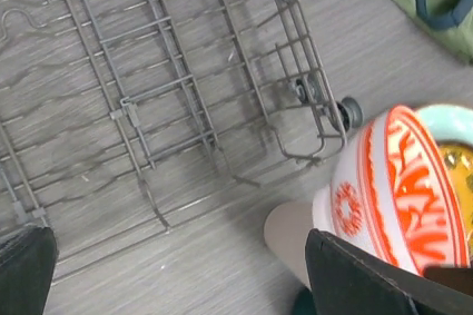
The bowl @ <453, 124> — depth, in centimeters? Just the number. -> 46.1
Quick check: fingertips to the beige cup @ <288, 224>, along the approach axis, how far, in centimeters? Just the number. -> 14.0
Which way, and how far, should the hand shift sideways to be centered on the beige cup @ <288, 224>, in centimeters? -> right by 9.4
quick check: the bowl @ <453, 124> left or right of the tool tip -> right
